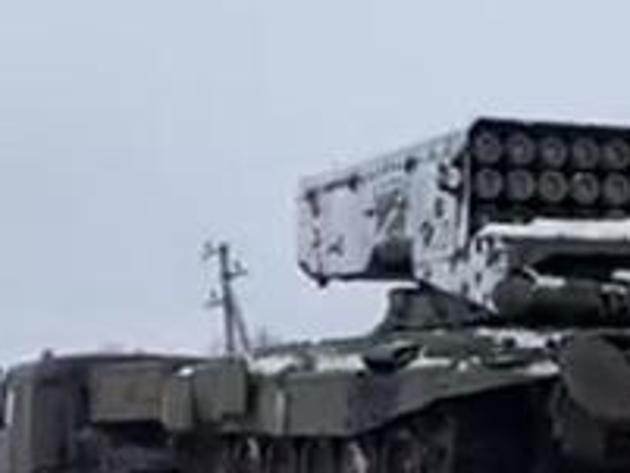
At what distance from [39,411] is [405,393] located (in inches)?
398

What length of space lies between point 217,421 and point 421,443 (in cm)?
417

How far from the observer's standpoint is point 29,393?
24945 millimetres

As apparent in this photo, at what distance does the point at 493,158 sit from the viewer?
16.2m

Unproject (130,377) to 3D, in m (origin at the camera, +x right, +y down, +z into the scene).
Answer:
(-1.71, 1.32, 22.39)

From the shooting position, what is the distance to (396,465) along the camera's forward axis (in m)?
15.9

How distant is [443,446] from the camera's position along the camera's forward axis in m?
15.0

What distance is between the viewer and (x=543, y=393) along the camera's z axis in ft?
47.5

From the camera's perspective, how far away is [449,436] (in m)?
14.8

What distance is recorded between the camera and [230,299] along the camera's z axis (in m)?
74.3

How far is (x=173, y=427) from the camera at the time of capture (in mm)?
20337

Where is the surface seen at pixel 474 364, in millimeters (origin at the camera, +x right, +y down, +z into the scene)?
(988, 797, 14707)

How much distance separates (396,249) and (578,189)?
73.8 inches

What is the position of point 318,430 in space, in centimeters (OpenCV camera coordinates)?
(2, 138, 1690)

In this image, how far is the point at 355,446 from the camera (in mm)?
16599
